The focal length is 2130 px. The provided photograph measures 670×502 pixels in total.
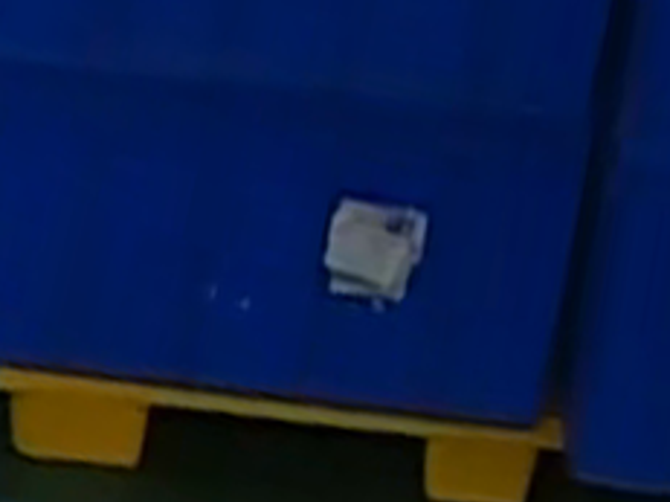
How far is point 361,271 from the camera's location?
87.87 inches

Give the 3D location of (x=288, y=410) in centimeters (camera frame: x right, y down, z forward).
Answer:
(-4.9, 17.2, 230.3)

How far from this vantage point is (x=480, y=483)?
2.37m

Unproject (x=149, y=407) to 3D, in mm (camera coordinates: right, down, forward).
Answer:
(-196, 166, 2257)

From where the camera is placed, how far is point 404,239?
2.23 meters

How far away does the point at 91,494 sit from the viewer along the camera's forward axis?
2344 mm

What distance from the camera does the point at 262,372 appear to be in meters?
2.27

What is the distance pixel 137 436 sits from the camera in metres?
2.32

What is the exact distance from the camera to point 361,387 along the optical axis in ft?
7.65

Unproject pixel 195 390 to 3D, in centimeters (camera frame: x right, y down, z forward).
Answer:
(-14.8, 14.8, 227.2)

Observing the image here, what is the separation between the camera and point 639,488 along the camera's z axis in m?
2.43

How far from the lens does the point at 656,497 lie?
7.938 ft
